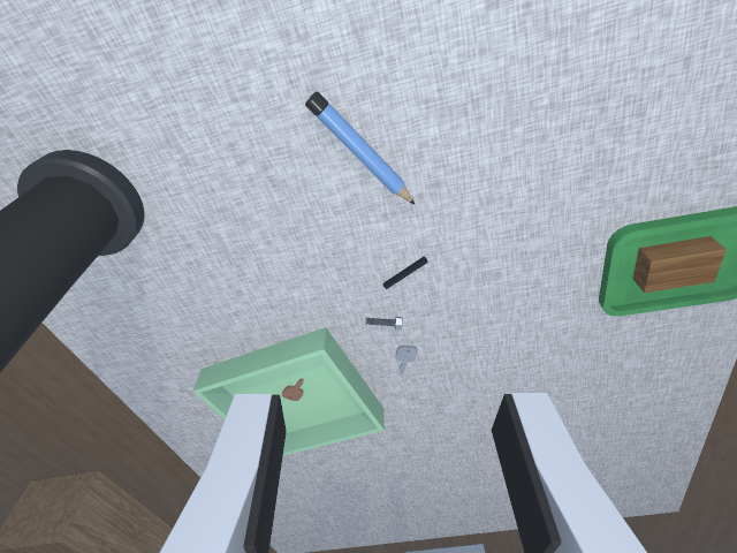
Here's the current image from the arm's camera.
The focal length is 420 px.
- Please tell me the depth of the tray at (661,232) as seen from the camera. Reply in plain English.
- The tray at (661,232) appears at a camera distance of 36.6 centimeters.
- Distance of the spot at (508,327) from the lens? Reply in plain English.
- The spot at (508,327) sits 45.3 centimeters from the camera.
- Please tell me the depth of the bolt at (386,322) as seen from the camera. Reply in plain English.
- Measured from the camera, the bolt at (386,322) is 43.7 centimeters away.
